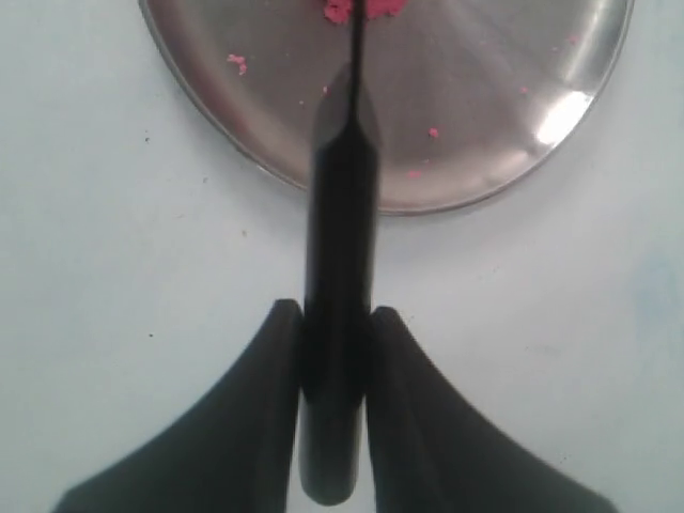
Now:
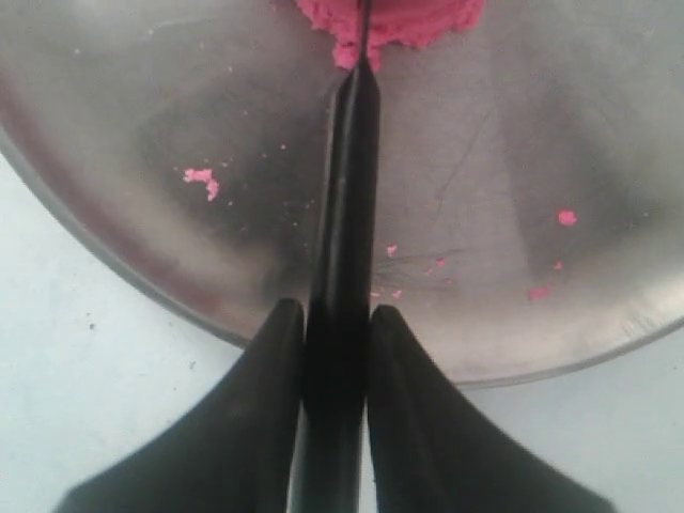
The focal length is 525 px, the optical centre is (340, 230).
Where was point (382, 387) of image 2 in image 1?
on the gripper
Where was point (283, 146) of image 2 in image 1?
[287, 54]
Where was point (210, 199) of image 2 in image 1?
[240, 74]
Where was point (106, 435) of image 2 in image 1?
[138, 211]
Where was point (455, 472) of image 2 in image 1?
on the gripper
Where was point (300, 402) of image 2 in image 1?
on the gripper
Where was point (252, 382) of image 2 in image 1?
on the gripper
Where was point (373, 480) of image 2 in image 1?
on the gripper
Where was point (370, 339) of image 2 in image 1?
on the gripper
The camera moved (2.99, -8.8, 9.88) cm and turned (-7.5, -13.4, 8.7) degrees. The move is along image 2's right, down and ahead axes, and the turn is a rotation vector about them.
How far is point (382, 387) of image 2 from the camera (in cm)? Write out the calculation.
Same point in image 1: it moves with the camera, so can't triangulate
Estimated depth ≈ 8.8 cm
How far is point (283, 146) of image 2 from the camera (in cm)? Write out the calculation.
Same point in image 1: (287, 54)
Lens distortion: small
Corrected for the turn = (287, 54) rotated by (7.5, 13.4, -8.7) degrees = (378, -25)
Shift in y = -25 − 146 = -171 px
Pixels from centre = -25 − 230 = -255 px
Depth = (focal length × move down − pixels from centre × move ahead) / shift = (525 × (-8.8) − (-255) × 9.88) / (-171) = (-4620 − (-2519.4)) / (-171) = -2100.6 / (-171) = 12.3 cm
